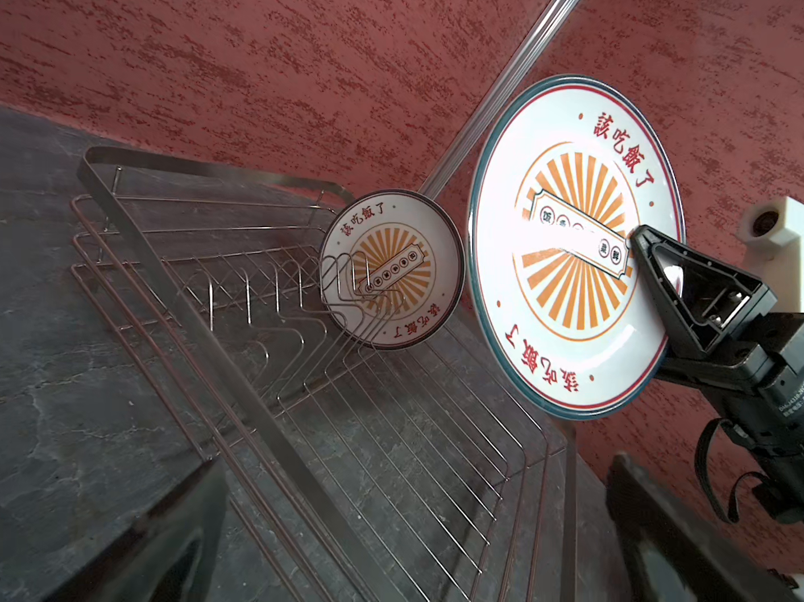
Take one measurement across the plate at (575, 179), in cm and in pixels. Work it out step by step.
True span ≈ 17.7 cm
Opposite edges: (543, 408), (601, 83)
Span in pixels = √((601 - 543)² + (408 - 83)²) = 330 px
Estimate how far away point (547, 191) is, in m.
0.216
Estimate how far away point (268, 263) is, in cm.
48.2
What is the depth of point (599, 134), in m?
0.235
